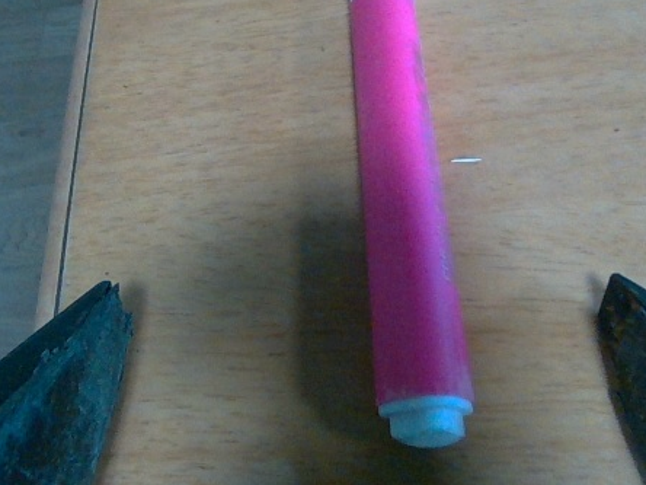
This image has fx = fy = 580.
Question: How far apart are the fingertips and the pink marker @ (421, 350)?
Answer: About 1.6 cm.

